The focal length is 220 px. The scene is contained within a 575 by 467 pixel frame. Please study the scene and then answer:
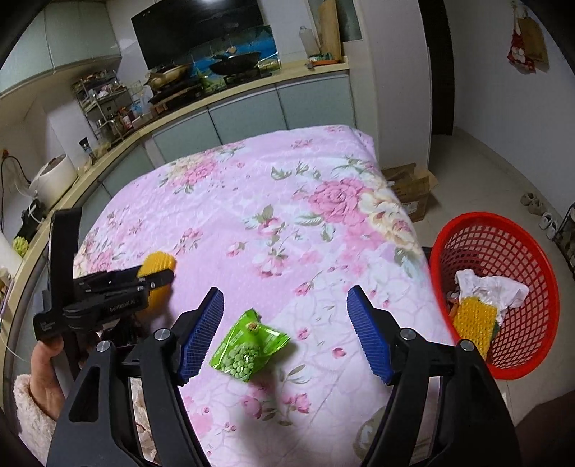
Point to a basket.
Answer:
(536, 323)

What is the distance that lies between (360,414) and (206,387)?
12.0 cm

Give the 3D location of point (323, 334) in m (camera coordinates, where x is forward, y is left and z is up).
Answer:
(0.153, -0.029, -0.074)

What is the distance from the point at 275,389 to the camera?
0.429ft

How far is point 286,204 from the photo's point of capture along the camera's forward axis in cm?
27.2

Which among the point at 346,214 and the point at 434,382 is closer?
the point at 434,382

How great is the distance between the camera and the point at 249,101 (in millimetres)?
951

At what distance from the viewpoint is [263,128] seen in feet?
3.485

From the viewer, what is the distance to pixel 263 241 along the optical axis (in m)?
0.241

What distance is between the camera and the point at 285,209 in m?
0.268

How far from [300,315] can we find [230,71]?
4.387ft

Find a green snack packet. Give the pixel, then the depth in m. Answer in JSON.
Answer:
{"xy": [248, 347], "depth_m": 0.141}

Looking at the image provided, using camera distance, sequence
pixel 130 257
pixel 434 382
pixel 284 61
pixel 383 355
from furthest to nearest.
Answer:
pixel 284 61, pixel 130 257, pixel 434 382, pixel 383 355

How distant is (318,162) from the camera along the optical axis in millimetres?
325

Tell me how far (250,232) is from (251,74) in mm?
1268

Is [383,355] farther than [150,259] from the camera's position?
No

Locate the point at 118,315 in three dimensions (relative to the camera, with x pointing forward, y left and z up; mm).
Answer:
(139, 142, -68)

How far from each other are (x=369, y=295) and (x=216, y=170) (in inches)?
13.72

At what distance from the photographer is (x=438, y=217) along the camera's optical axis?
1.022 m
